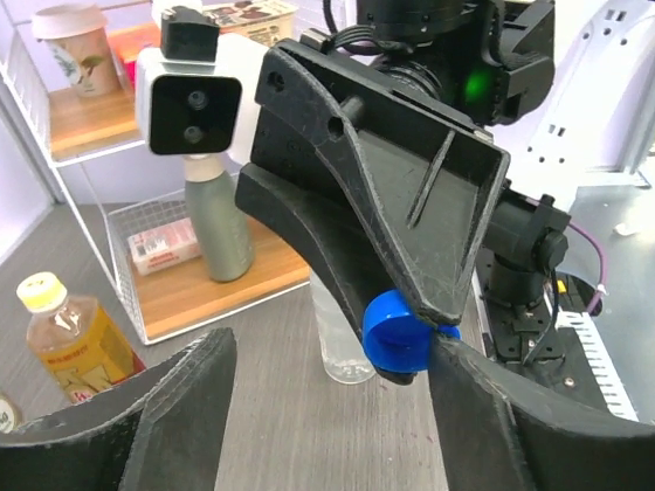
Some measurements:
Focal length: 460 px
If a depth cutoff kept only the closer of the labelled bottle seen at (346, 362) and the dark blue bottle cap seen at (395, 338), would the labelled bottle seen at (346, 362) be kept?
no
Suppose both were swapped for identical balls at the same spots. Which ball would appear tinier, the dark blue bottle cap seen at (395, 338) or the labelled bottle seen at (346, 362)?
the labelled bottle
